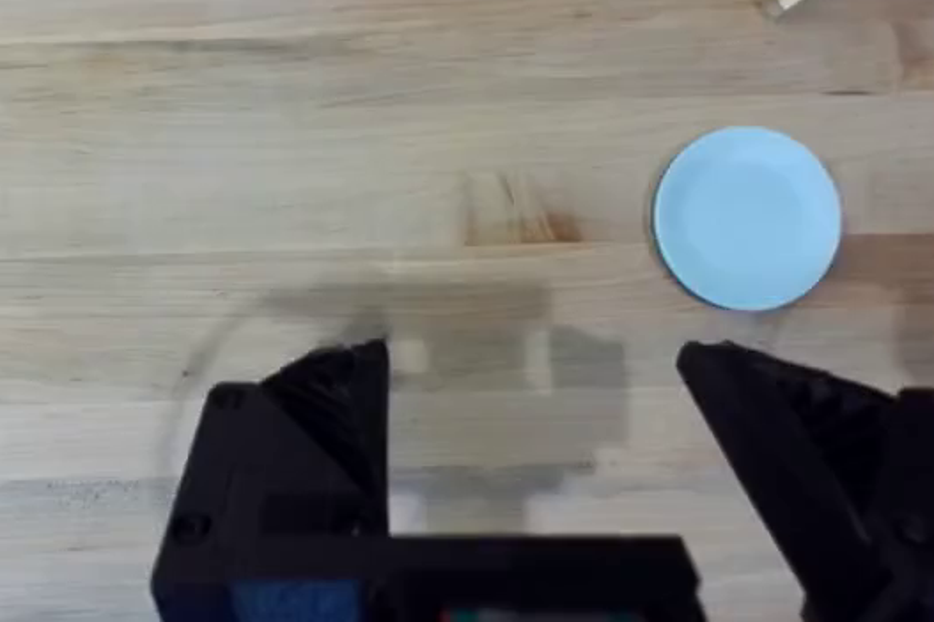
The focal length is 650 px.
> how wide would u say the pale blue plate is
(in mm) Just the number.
115
